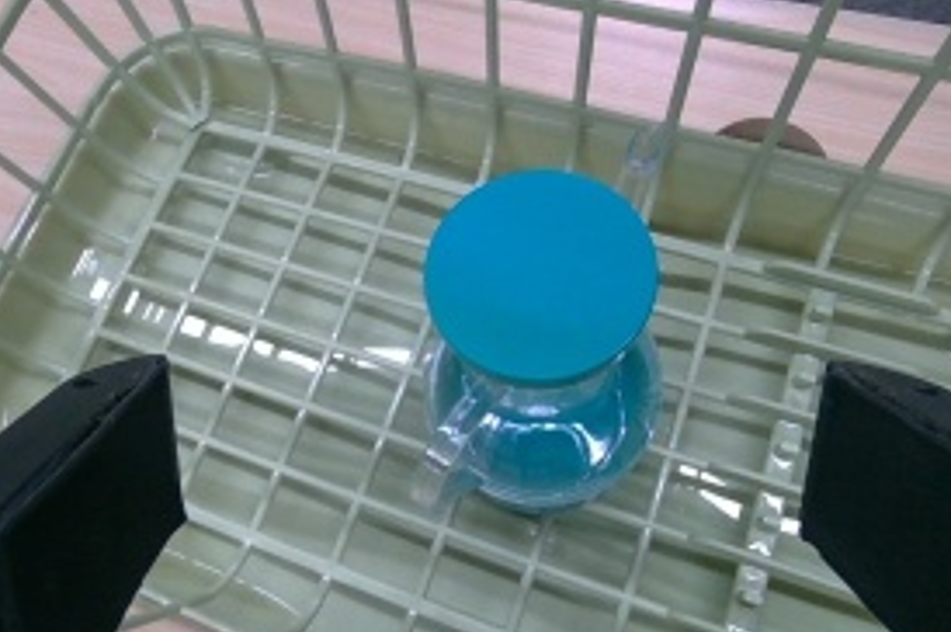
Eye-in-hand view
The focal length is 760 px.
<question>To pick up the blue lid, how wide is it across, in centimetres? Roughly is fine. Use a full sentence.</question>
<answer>From the image, the width of the blue lid is estimated at 4 centimetres.</answer>
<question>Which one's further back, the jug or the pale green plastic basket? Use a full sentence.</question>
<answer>Looking at the jug and the pale green plastic basket, the one further back is the pale green plastic basket.</answer>
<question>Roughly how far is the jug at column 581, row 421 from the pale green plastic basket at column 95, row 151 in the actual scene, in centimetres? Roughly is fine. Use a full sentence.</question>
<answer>The distance from the jug at column 581, row 421 to the pale green plastic basket at column 95, row 151 is 22 centimetres.</answer>
